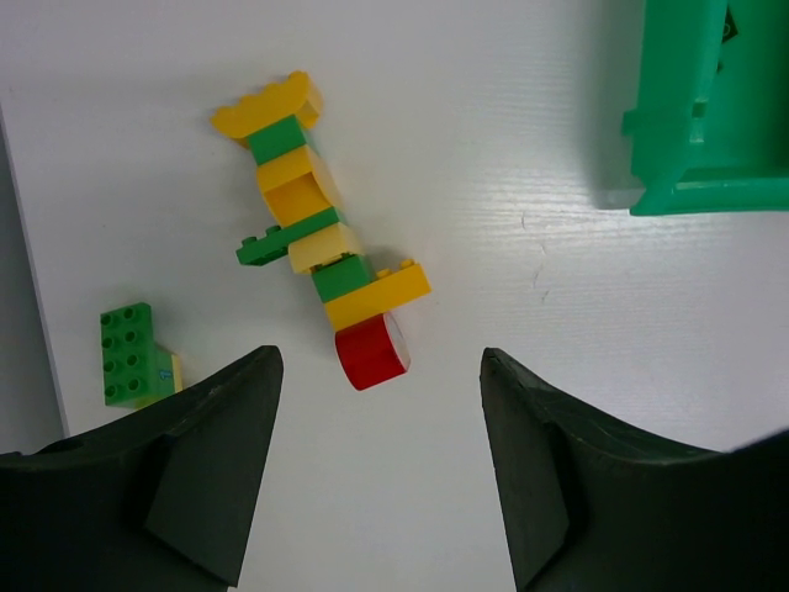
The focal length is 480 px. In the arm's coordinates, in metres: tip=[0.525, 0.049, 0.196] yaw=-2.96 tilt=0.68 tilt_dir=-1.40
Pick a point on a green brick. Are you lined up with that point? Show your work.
Green brick: at (351, 271)
Spot straight below the gripper: (386, 281)
Offset right in the picture ≈ -0.021 m
Offset up in the picture ≈ 0.006 m
Picture right, in the arm's axes = (cos(yaw), sin(yaw)) = (cos(-2.96), sin(-2.96)) = (-0.984, -0.181)
Picture up, in the arm's axes = (-sin(yaw), cos(yaw)) = (0.181, -0.984)
Move = offset right * picture right + offset up * picture up = -0.021 * (-0.984, -0.181) + 0.006 * (0.181, -0.984) = (0.022, -0.002) m
Target = tip + move = (0.525, 0.049) + (0.022, -0.002) = (0.547, 0.047) m
Distance to move = sqrt(0.022^2 + (-0.002)^2) = 0.022 m
Lined up (within 0.02 m)? 0.022 >= 0.02, so no
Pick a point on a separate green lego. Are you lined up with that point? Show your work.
Separate green lego: at (141, 370)
Spot straight below the gripper: (386, 281)
Offset right in the picture ≈ -0.158 m
Offset up in the picture ≈ -0.057 m
Picture right, in the arm's axes = (cos(yaw), sin(yaw)) = (cos(-2.96), sin(-2.96)) = (-0.984, -0.181)
Picture up, in the arm's axes = (-sin(yaw), cos(yaw)) = (0.181, -0.984)
Move = offset right * picture right + offset up * picture up = -0.158 * (-0.984, -0.181) + (-0.057) * (0.181, -0.984) = (0.145, 0.085) m
Target = tip + move = (0.525, 0.049) + (0.145, 0.085) = (0.670, 0.134) m
Distance to move = sqrt(0.145^2 + 0.085^2) = 0.168 m
Lined up (within 0.02 m)? 0.168 >= 0.02, so no
